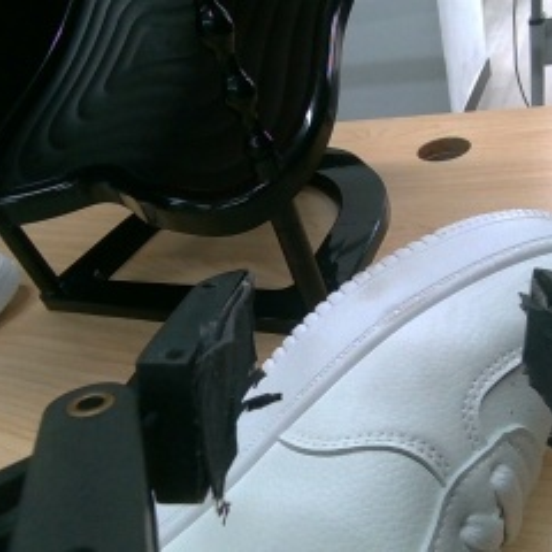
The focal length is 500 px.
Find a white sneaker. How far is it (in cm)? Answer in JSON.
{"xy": [389, 458], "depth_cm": 12.9}
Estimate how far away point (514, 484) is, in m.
0.138
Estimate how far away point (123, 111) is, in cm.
33.4
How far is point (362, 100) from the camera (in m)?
1.860
